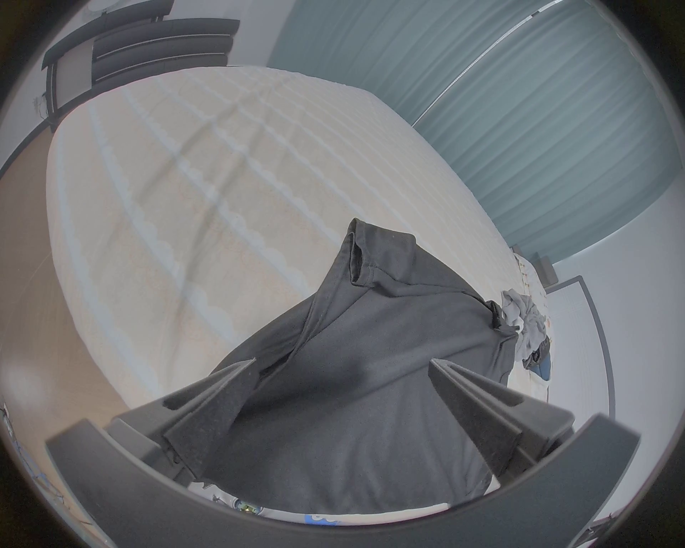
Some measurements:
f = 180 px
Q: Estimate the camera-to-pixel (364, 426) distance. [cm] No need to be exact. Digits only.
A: 14
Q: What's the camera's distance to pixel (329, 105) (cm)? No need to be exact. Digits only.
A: 41
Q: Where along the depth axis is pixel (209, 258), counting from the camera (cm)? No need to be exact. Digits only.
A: 14
